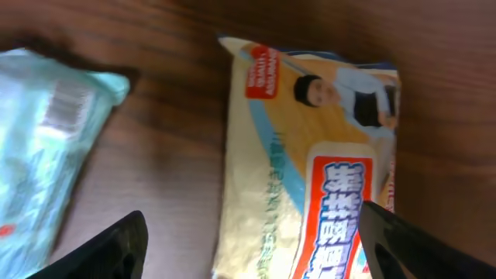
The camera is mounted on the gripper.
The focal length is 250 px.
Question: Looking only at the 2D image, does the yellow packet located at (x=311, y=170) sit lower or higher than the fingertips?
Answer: higher

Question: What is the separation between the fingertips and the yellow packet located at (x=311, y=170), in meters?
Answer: around 0.054 meters

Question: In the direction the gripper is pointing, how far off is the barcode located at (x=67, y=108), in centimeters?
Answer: around 3.7 centimeters

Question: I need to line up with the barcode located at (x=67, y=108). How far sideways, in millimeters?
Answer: left: 82 millimeters

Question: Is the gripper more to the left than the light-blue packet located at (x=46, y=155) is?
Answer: no

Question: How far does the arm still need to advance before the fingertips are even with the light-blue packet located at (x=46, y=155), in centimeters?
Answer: around 2.5 centimeters

